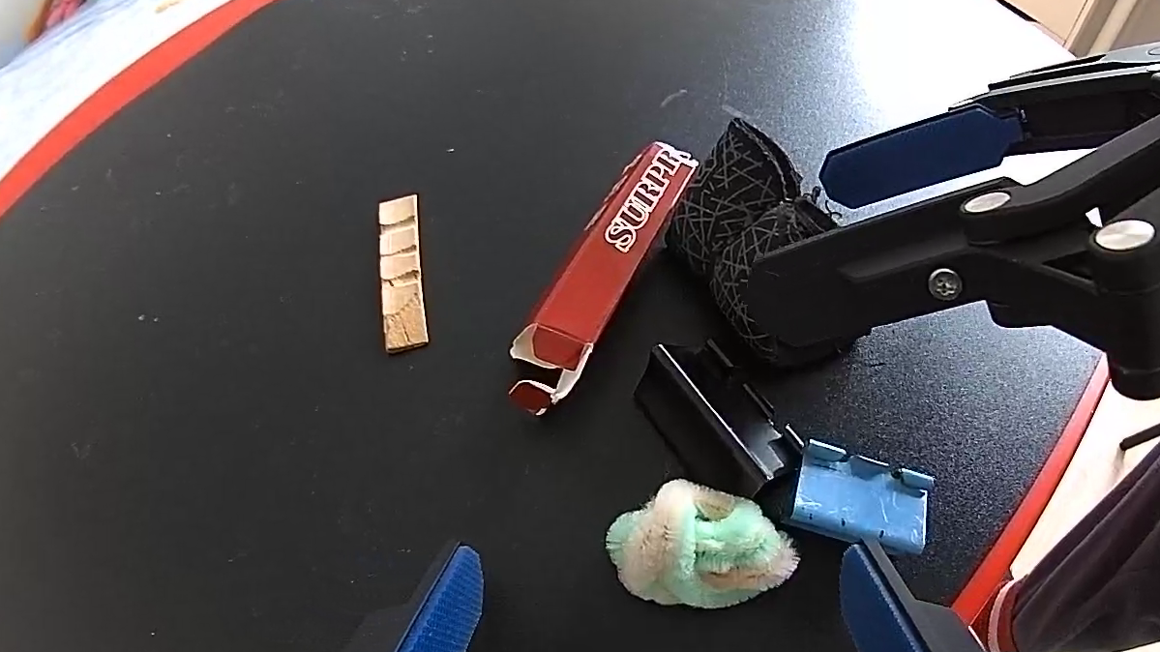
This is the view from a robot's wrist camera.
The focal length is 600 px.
Q: If the arm picks up the green fluffy wad and sets it down on the wooden strip, is its sideways motion in the image rightward?
A: no
Q: If this photo were flipped vertically, top to bottom, would the green fluffy wad be on the left or right side of the wooden strip?
A: right
